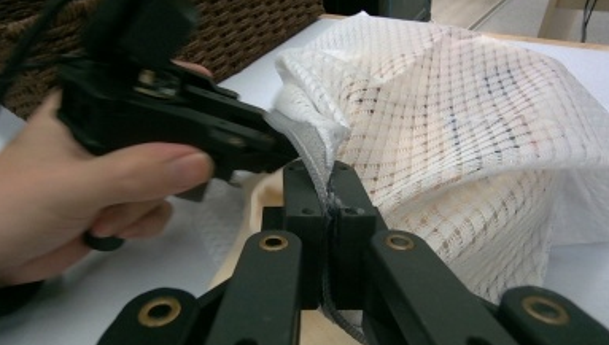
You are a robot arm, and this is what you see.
Checking the spot at pixel <161, 164> against the spot at pixel <72, 274>, the one with less depth is the spot at pixel <161, 164>.
The estimated depth of the spot at pixel <89, 267> from the camera is 22.7 cm.
Of the spot at pixel <77, 88> and the spot at pixel <380, 78>, the more remote from the camera is the spot at pixel <380, 78>.
The distance between the lens and the spot at pixel <85, 344> is 18.7 cm.
Relative to the camera, the spot at pixel <207, 178> sits at a depth of 16.6 cm.
The spot at pixel <72, 274> and the spot at pixel <85, 344> are 5.8 cm apart.
The distance from the spot at pixel <89, 267> to the spot at pixel <77, 88> is 13.8 cm.
The vector from the spot at pixel <161, 164> to the spot at pixel <207, 178> has a length of 2.4 cm.
